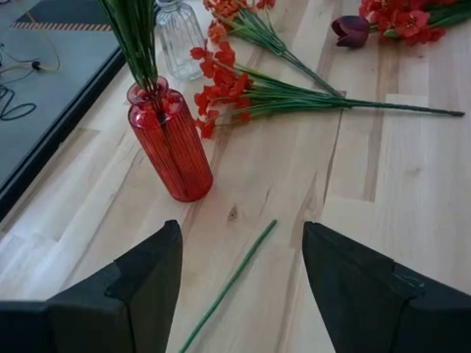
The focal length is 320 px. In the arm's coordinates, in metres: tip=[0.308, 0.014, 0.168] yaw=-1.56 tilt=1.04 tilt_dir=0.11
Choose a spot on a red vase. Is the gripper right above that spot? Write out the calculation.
Red vase: at (167, 133)
Spot straight below the gripper: (270, 345)
Gap right in the image ≈ -0.066 m
Gap up in the image ≈ 0.149 m
Image right, in the arm's axes = (cos(yaw), sin(yaw)) = (cos(-1.56), sin(-1.56)) = (0.011, -1.000)
Image up, in the arm's axes = (-sin(yaw), cos(yaw)) = (1.000, 0.011)
Move = gap right × image right + gap up × image up = -0.066 × (0.011, -1.000) + 0.149 × (1.000, 0.011) = (0.148, 0.068) m
New position = tip + move = (0.308, 0.014) + (0.148, 0.068) = (0.456, 0.082) m
Length of the move = √(0.148² + 0.068²) = 0.163 m
Lined up (within 0.02 m)? 0.163 ≥ 0.02, so no
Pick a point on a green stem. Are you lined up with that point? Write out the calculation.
Green stem: at (274, 222)
Spot straight below the gripper: (270, 345)
Gap right in the image ≈ 0.015 m
Gap up in the image ≈ 0.106 m
Image right, in the arm's axes = (cos(yaw), sin(yaw)) = (cos(-1.56), sin(-1.56)) = (0.011, -1.000)
Image up, in the arm's axes = (-sin(yaw), cos(yaw)) = (1.000, 0.011)
Move = gap right × image right + gap up × image up = 0.015 × (0.011, -1.000) + 0.106 × (1.000, 0.011) = (0.106, -0.014) m
New position = tip + move = (0.308, 0.014) + (0.106, -0.014) = (0.414, 0.000) m
Length of the move = √(0.106² + (-0.014)²) = 0.107 m
Lined up (within 0.02 m)? 0.107 ≥ 0.02, so no
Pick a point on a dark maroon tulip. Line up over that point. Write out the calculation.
Dark maroon tulip: at (350, 25)
Spot straight below the gripper: (270, 345)
Gap right in the image ≈ 0.150 m
Gap up in the image ≈ 0.366 m
Image right, in the arm's axes = (cos(yaw), sin(yaw)) = (cos(-1.56), sin(-1.56)) = (0.011, -1.000)
Image up, in the arm's axes = (-sin(yaw), cos(yaw)) = (1.000, 0.011)
Move = gap right × image right + gap up × image up = 0.150 × (0.011, -1.000) + 0.366 × (1.000, 0.011) = (0.368, -0.146) m
New position = tip + move = (0.308, 0.014) + (0.368, -0.146) = (0.676, -0.132) m
Length of the move = √(0.368² + (-0.146)²) = 0.396 m
Lined up before moving (within 0.02 m)? 0.396 ≥ 0.02, so no
